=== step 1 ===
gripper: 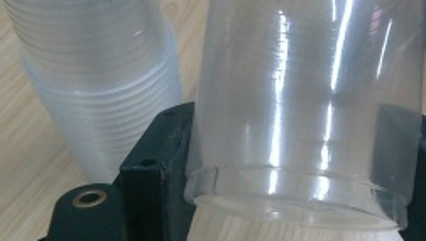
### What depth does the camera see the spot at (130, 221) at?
7.7 centimetres.

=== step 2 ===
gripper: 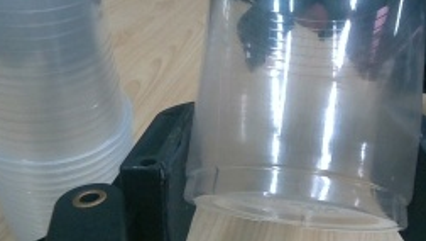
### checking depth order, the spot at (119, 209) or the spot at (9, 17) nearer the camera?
The spot at (119, 209).

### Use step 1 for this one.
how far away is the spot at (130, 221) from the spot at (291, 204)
3.3 centimetres.

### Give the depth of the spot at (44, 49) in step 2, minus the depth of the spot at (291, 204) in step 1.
7.4 centimetres.

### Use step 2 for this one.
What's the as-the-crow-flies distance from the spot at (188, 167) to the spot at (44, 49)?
8.9 centimetres.

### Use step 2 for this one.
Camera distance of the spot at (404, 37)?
7.4 centimetres.

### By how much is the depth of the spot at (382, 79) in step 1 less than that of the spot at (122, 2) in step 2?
46.5 centimetres.

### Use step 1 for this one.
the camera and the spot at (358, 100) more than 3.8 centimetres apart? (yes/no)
Yes.

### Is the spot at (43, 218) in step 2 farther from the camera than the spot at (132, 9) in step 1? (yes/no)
Yes.

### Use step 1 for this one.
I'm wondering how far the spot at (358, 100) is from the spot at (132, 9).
11.2 centimetres.

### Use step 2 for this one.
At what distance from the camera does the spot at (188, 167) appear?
8.7 centimetres.

